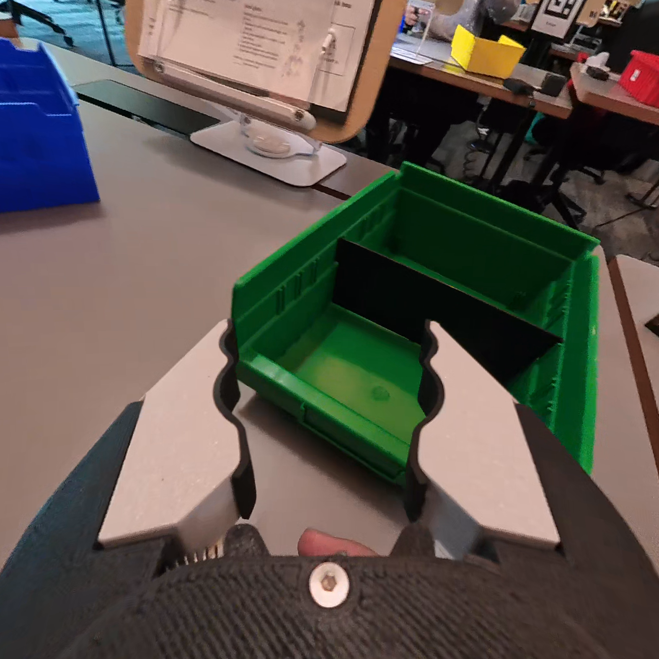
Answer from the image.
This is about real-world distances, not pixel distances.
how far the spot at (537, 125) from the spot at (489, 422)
roughly 240.3 centimetres
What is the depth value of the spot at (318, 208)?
roughly 49.2 centimetres
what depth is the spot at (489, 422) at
roughly 8.1 centimetres
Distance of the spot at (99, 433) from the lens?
roughly 23.1 centimetres
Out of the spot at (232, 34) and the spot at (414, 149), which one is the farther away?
the spot at (414, 149)
